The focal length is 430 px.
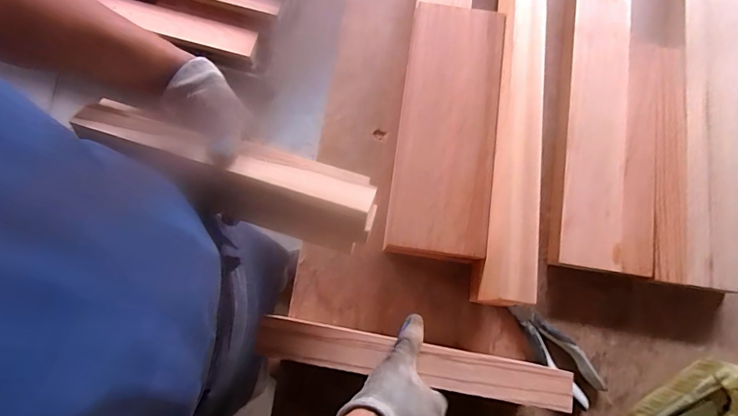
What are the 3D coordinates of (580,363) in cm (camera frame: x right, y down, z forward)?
(30.8, 22.4, 62.7)

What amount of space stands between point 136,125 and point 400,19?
19.23 inches

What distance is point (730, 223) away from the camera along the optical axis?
642 millimetres

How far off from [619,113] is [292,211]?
0.534 metres

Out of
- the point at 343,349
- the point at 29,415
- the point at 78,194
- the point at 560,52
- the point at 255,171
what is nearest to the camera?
the point at 29,415

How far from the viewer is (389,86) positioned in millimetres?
724

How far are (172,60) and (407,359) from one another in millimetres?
419

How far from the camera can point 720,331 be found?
2.139ft

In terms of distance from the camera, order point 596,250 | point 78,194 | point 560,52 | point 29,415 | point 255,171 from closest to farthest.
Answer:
point 29,415 < point 78,194 < point 255,171 < point 596,250 < point 560,52

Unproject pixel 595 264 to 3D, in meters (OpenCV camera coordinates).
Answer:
(0.333, 0.083, 0.629)

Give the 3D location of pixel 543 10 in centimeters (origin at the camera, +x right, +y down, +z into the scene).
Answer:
(26.6, -30.1, 64.3)

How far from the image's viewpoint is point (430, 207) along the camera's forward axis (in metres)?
0.601

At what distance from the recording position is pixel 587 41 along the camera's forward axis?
0.692 meters

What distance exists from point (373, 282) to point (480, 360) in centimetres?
20.2

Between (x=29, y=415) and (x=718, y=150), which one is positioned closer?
(x=29, y=415)

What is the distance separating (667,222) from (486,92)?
34.0 centimetres

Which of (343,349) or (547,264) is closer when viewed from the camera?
(343,349)

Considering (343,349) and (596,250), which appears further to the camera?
(596,250)

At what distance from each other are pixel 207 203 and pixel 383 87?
0.383 m

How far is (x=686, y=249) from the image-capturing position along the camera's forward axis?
0.637 metres

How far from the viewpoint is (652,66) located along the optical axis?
0.675m

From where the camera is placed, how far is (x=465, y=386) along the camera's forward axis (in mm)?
511

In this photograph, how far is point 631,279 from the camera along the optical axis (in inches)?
25.90
